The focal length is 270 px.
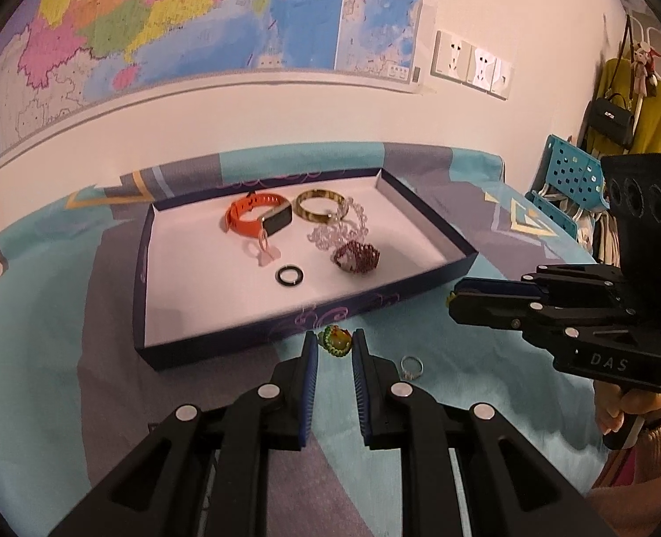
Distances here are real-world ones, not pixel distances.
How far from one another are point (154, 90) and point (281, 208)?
0.760 ft

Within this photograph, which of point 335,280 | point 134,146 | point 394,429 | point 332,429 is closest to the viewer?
point 394,429

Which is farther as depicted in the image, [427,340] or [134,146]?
[134,146]

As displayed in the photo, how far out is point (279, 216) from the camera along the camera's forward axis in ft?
0.87

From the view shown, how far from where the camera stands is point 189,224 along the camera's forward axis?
0.27 meters

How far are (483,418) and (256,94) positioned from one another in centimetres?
38.1

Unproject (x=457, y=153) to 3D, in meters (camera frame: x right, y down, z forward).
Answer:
(0.258, -0.235, 0.473)

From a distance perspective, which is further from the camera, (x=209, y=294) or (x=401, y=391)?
(x=209, y=294)

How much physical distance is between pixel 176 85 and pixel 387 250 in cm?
32.2

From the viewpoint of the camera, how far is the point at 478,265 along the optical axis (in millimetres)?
273

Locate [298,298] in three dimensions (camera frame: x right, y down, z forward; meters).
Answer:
(-0.025, 0.024, 0.216)

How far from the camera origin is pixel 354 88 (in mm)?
334

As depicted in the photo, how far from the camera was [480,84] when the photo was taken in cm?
38.7

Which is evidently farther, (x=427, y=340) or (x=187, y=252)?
(x=187, y=252)

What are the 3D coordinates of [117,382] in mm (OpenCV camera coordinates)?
(-154, 82, 138)

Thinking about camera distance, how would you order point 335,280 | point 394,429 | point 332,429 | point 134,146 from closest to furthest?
point 394,429 < point 332,429 < point 335,280 < point 134,146

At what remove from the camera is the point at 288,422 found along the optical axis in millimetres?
69

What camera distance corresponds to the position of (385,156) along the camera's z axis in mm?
413

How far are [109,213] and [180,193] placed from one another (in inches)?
4.44

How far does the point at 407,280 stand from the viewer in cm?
20.5

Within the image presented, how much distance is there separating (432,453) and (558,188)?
96.9 centimetres

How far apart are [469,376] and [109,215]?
45.0 centimetres

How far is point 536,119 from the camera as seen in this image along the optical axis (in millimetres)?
510
